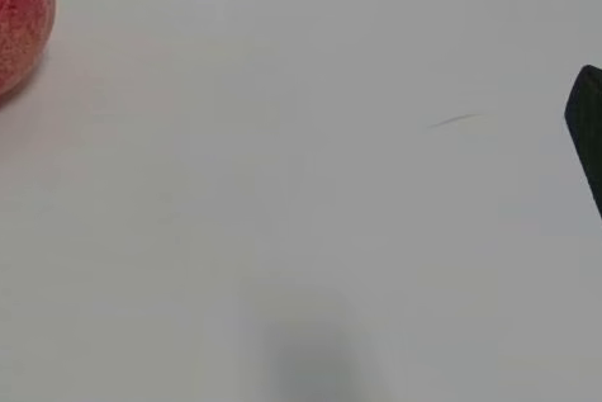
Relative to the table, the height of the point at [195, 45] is 0 cm.
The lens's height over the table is 18 cm.
